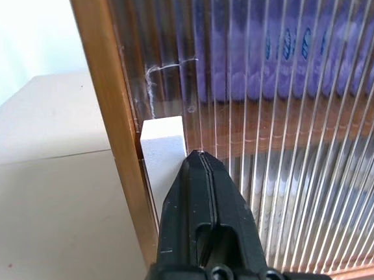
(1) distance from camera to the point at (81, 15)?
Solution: roughly 2.9 in
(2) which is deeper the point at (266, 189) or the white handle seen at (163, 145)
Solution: the point at (266, 189)
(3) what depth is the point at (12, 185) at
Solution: roughly 12.3 in
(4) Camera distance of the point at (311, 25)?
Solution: roughly 3.6 in
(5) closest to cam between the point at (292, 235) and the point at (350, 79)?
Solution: the point at (350, 79)
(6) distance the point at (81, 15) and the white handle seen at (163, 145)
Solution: roughly 2.0 in
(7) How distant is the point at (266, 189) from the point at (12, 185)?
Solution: roughly 12.5 in
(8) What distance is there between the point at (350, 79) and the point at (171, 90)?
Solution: roughly 3.0 in
